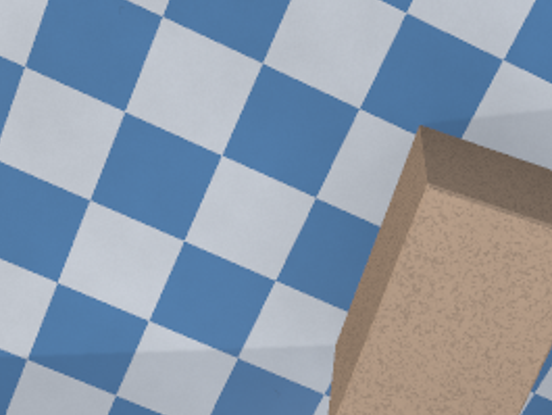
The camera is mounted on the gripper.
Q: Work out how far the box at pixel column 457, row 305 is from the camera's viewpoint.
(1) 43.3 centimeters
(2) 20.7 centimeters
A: (2) 20.7 centimeters
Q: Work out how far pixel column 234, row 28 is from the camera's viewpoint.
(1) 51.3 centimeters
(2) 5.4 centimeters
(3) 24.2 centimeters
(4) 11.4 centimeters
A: (3) 24.2 centimeters
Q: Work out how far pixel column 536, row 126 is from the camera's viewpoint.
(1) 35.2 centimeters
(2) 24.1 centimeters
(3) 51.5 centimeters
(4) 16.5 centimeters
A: (2) 24.1 centimeters
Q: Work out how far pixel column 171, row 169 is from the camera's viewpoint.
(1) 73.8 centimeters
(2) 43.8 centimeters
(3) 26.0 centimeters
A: (3) 26.0 centimeters
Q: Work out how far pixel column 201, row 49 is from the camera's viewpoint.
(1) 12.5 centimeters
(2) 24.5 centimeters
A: (2) 24.5 centimeters
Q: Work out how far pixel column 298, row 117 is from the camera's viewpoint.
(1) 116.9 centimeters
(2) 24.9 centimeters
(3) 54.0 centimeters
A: (2) 24.9 centimeters
